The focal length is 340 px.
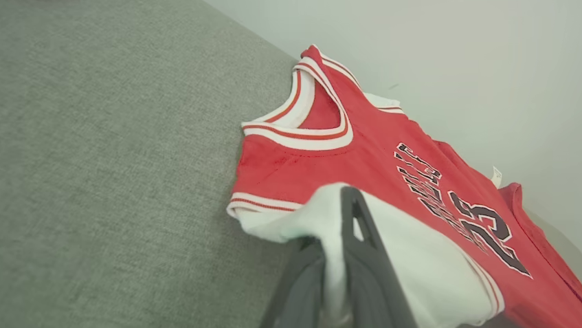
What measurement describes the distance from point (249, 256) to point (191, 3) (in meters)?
0.282

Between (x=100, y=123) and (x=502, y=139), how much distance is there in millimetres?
689

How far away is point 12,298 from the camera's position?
12.1 centimetres

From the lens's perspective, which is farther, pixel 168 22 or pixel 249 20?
pixel 249 20

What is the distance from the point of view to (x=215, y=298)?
152 millimetres

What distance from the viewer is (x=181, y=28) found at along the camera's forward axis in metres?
0.294

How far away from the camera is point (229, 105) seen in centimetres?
24.9

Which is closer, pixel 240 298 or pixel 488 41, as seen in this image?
pixel 240 298

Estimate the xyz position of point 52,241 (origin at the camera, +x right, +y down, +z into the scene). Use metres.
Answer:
(-0.094, 0.031, 0.139)

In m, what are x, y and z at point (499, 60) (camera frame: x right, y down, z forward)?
(0.360, -0.181, 0.543)

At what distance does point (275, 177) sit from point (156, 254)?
0.081m

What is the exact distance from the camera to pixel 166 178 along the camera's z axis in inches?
7.14

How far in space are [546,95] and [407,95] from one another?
26.6 centimetres

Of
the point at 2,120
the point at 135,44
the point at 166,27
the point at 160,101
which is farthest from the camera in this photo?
the point at 166,27

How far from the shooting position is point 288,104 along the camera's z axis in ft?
0.944

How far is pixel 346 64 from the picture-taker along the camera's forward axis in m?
0.570

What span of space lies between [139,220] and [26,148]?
2.26 inches

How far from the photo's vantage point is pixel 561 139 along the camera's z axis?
61.5 cm

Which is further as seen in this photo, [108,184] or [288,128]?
[288,128]

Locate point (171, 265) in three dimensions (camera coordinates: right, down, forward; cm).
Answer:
(-5.3, 4.6, 15.3)

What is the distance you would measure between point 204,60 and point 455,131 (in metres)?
0.524

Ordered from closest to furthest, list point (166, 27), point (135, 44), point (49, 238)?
1. point (49, 238)
2. point (135, 44)
3. point (166, 27)

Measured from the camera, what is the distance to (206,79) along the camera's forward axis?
0.850 ft
